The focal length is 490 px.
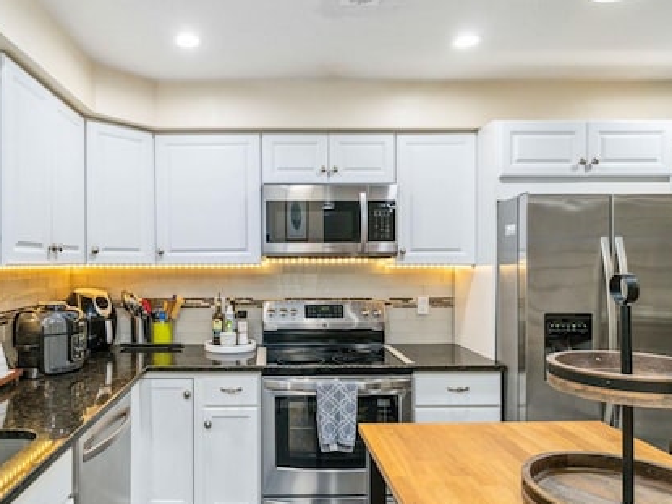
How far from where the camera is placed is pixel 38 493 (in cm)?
126

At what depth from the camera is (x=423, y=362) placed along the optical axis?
9.24ft

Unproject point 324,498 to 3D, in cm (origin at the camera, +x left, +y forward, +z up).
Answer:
(7, 259, -132)

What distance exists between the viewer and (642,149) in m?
3.06

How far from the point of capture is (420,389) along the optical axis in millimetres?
2719

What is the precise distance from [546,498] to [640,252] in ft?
6.58

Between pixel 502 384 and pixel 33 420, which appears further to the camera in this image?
pixel 502 384

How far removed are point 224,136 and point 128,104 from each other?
1.91ft

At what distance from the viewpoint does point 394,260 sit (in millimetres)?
3150

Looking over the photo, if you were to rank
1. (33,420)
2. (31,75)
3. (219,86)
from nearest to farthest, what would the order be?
(33,420) → (31,75) → (219,86)

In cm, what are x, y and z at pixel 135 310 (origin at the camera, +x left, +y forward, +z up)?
(129, 300, -37)

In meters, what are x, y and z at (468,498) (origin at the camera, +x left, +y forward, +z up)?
(-0.30, 1.15, -0.56)

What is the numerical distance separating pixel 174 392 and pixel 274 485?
736mm

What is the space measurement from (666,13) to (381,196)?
1.49 m

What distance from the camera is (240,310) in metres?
3.20

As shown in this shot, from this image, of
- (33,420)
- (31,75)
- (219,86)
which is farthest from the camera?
(219,86)

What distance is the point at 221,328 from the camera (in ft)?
9.92

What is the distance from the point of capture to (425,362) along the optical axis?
2817 mm

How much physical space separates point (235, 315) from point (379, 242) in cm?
103

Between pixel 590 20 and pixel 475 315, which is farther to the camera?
pixel 475 315

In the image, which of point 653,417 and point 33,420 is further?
point 653,417

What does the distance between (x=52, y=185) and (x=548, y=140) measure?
8.64 ft

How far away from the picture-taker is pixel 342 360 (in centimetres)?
285
